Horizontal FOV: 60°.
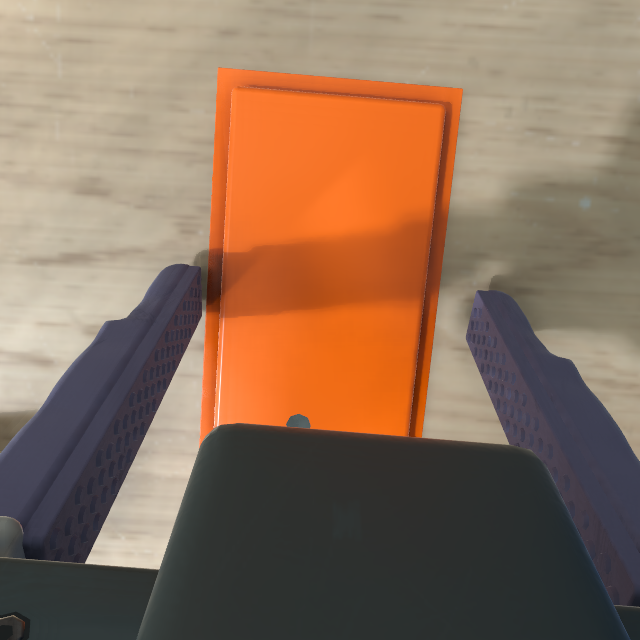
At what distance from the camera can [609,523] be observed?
0.087 metres

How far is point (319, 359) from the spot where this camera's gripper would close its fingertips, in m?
0.018

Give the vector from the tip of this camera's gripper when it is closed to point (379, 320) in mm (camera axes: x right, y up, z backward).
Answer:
(13, -5, -1)

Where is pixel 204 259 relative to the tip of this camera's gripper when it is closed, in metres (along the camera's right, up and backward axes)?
(-0.041, 0.014, -0.004)

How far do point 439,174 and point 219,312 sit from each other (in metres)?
0.079

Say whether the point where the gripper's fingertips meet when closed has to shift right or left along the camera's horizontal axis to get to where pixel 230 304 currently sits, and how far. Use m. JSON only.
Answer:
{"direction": "left", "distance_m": 0.032}

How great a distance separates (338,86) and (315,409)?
0.319 ft

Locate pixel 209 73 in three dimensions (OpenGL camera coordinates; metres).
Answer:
(-0.032, 0.072, -0.164)

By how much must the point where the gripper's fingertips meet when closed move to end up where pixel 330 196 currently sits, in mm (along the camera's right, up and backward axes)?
(-2, 31, 5)

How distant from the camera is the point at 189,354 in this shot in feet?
0.583

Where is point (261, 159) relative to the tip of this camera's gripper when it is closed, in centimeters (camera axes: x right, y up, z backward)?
(-2.2, 4.1, 0.7)

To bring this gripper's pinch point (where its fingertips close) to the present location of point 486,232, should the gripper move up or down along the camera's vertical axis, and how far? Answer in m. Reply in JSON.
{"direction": "up", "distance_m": 0.022}

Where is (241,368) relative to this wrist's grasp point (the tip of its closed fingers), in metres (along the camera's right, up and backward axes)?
(-0.029, -0.020, -0.004)

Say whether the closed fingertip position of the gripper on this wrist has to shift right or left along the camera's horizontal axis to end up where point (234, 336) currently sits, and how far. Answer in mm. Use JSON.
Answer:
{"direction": "left", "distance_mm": 31}

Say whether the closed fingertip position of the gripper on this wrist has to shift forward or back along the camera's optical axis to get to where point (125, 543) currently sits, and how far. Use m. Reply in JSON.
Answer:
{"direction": "forward", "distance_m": 0.020}

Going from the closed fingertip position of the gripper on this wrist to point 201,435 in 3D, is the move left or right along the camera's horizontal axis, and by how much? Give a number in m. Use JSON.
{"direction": "left", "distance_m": 0.043}

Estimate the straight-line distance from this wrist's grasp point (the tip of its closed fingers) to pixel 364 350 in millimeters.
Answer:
17

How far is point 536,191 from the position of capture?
16.9 centimetres

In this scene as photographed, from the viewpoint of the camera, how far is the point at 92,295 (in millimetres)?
175

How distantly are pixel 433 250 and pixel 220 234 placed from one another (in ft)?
0.215
